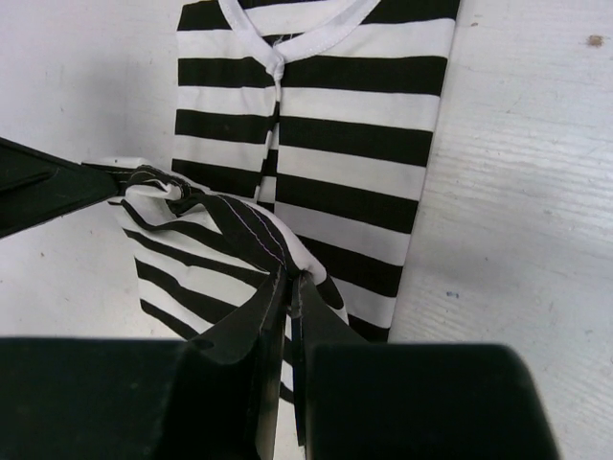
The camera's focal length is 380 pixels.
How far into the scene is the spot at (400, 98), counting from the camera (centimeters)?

21.9 centimeters

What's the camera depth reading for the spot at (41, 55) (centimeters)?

40.5 centimeters

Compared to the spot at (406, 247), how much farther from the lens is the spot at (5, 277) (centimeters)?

26.7 centimeters

